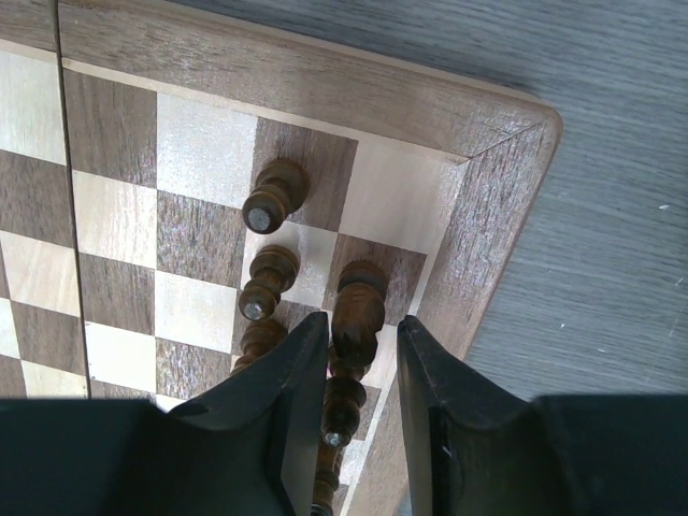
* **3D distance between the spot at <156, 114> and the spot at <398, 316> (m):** 0.100
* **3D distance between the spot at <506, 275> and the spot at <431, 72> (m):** 0.084
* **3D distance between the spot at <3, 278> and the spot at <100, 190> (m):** 0.061
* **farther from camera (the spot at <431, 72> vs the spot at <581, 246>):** spot at <581, 246>
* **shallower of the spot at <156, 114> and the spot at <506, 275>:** spot at <156, 114>
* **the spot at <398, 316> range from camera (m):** 0.163
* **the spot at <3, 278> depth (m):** 0.178
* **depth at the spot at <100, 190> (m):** 0.155
